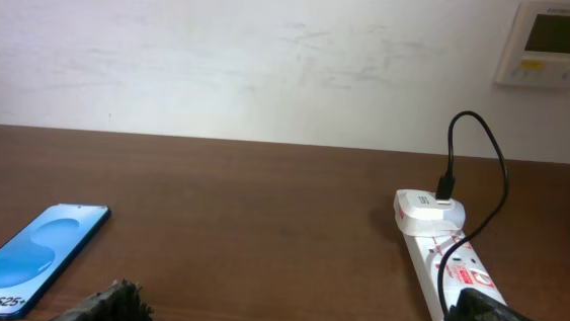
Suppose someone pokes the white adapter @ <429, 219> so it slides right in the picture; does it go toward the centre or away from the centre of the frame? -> away from the centre
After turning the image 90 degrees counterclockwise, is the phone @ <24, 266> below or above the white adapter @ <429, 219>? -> below
